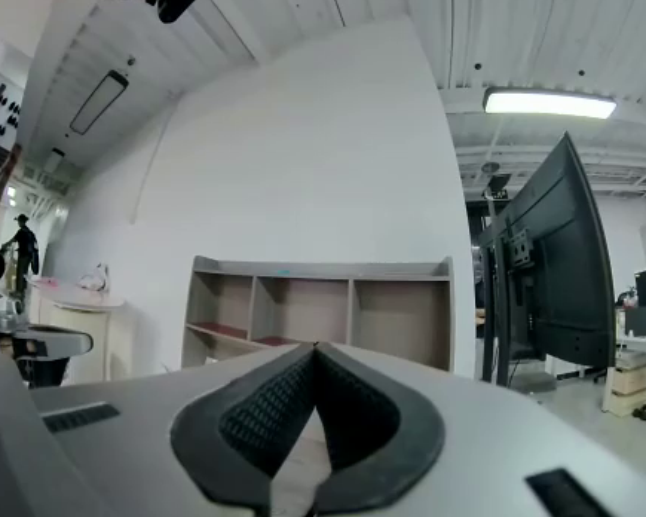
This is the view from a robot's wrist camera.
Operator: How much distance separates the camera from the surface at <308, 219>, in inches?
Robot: Somewhere near 32.4 inches.
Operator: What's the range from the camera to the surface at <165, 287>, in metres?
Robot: 1.046 metres or so.
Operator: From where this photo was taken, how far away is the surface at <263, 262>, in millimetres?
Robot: It's about 857 millimetres away.
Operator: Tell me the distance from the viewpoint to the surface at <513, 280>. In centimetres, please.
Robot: Roughly 89.8 centimetres from the viewpoint.
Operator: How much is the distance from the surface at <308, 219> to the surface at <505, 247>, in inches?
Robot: Approximately 36.8 inches.
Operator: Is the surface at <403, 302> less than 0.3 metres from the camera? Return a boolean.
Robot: False
